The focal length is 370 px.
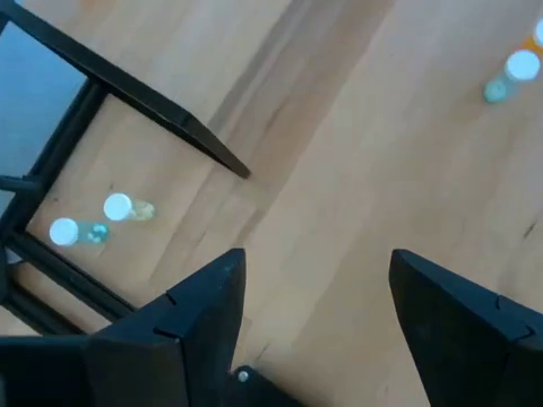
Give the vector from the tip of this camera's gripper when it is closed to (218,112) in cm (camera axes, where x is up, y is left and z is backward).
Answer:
(8.6, 5.1, -15.6)

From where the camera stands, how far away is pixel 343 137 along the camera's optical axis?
0.396m

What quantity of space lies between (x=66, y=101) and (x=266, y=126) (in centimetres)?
24.8

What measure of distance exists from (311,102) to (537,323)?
369mm

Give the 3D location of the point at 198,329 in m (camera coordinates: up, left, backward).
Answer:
(-0.024, 0.014, -0.071)

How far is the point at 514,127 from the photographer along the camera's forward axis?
37.0 centimetres

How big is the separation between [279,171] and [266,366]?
209 millimetres

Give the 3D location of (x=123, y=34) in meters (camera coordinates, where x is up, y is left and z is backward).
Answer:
(0.127, 0.111, -0.279)

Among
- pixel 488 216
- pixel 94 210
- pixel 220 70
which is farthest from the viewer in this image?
pixel 94 210

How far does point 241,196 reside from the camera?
40.6 centimetres

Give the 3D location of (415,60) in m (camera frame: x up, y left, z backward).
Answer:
(0.155, -0.157, -0.393)

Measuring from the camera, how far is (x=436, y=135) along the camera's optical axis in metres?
0.381

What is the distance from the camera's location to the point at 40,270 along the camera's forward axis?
412mm

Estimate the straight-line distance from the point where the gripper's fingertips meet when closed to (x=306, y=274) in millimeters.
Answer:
284

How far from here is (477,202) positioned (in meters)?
0.368

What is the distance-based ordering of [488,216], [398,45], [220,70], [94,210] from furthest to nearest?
1. [94,210]
2. [398,45]
3. [488,216]
4. [220,70]

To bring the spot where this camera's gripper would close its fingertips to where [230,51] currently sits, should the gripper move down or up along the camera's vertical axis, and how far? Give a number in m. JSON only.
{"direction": "up", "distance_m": 0.130}

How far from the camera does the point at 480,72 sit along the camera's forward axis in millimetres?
381

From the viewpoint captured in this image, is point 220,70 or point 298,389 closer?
point 220,70

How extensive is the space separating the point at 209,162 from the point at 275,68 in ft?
0.426

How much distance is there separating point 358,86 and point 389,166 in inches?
3.76

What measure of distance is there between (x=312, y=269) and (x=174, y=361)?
33.3cm

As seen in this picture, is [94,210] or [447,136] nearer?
[447,136]

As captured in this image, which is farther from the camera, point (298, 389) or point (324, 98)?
point (324, 98)

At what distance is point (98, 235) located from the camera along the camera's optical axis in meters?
0.416

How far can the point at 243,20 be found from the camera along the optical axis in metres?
0.267

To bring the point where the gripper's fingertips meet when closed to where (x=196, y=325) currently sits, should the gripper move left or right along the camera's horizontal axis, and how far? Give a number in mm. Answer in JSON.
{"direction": "left", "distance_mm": 28}
